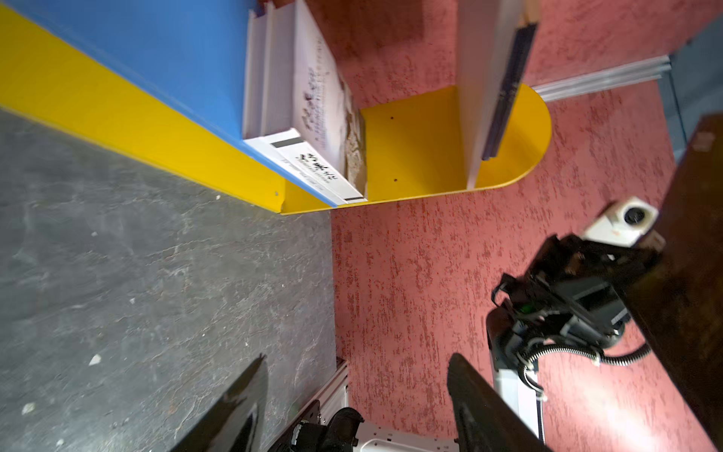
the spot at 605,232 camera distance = 30.0 centimetres
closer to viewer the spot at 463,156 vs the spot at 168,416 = the spot at 168,416
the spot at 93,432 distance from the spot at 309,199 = 42.5 centimetres
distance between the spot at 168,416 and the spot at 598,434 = 94.4 centimetres
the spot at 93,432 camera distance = 25.4 centimetres
